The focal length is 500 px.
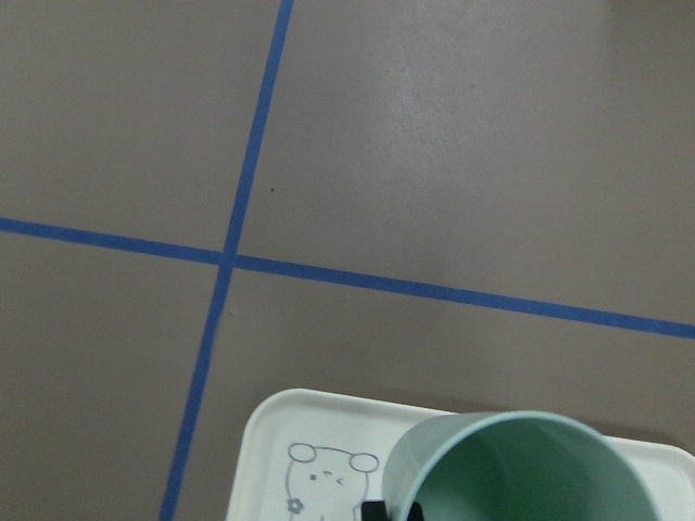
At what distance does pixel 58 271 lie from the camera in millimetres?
355

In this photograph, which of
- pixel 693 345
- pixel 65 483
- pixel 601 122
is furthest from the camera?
pixel 601 122

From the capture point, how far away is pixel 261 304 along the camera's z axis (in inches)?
13.89

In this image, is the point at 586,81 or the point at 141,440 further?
the point at 586,81

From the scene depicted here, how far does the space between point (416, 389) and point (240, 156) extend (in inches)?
8.29

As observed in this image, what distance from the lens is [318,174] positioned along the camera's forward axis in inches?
14.62

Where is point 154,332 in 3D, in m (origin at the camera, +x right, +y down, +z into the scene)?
(-0.134, 0.051, 0.348)

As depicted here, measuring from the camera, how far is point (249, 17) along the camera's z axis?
0.40 meters

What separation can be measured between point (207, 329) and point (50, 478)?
0.14m

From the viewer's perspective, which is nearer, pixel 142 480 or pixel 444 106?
pixel 142 480

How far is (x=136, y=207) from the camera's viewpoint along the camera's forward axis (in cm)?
36.4

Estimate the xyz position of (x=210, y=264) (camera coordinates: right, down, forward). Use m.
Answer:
(-0.098, 0.004, 0.357)

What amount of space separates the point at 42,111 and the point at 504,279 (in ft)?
1.20

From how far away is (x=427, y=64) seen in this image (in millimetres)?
390

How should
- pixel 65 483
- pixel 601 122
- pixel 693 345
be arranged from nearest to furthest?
pixel 65 483
pixel 693 345
pixel 601 122

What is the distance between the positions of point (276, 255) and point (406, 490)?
22.4 cm

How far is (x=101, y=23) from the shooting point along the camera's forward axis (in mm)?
392

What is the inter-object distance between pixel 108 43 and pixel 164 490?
1.088 ft

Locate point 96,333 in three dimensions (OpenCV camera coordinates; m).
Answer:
(-0.174, 0.052, 0.347)

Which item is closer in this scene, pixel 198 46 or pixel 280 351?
pixel 280 351

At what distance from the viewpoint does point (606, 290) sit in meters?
0.36

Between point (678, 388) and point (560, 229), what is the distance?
0.14m

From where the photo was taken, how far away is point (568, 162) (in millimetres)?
376
